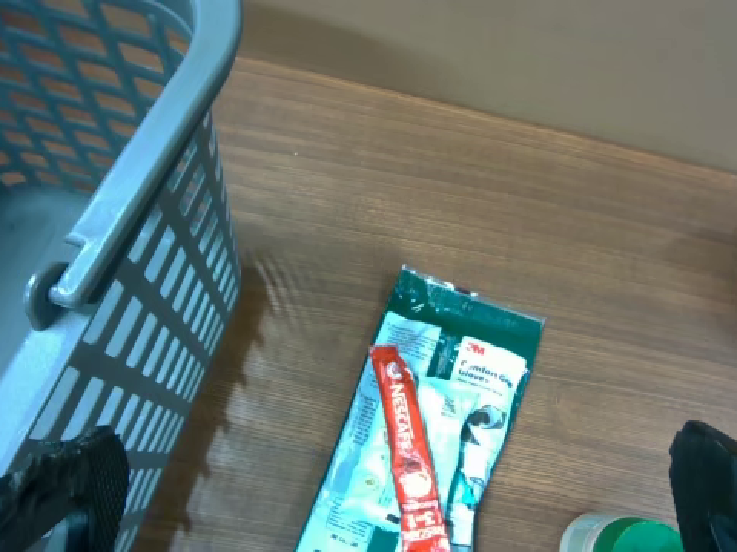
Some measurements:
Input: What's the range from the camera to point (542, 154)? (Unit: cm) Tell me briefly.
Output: Roughly 52.3 cm.
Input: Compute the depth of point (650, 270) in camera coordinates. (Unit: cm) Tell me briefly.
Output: That's 47.3 cm.
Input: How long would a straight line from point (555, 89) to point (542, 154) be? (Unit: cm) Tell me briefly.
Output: About 6.6 cm.
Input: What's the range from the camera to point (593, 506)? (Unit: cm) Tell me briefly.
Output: Close to 39.0 cm.
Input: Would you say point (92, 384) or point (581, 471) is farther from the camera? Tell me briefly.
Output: My answer is point (581, 471).
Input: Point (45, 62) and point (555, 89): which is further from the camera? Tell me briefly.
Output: Point (555, 89) is farther.
